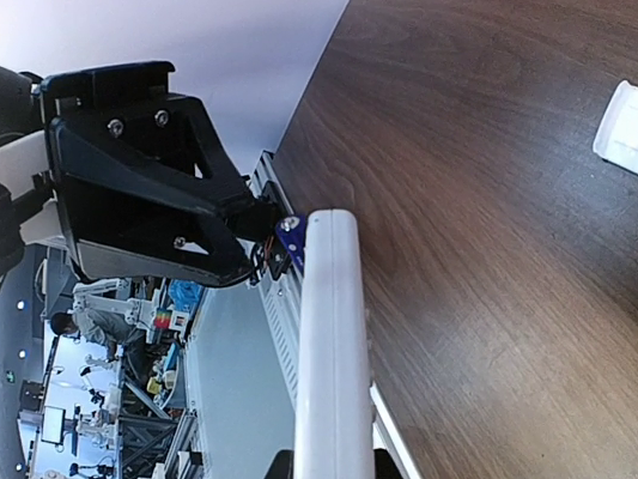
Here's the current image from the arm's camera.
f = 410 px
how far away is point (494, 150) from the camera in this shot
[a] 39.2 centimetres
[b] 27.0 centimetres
b
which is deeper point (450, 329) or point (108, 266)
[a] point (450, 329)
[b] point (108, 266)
a
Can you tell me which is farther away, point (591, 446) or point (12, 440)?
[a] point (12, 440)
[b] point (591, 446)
a
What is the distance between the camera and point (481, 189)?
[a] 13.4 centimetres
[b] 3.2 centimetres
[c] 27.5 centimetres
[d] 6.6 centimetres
c
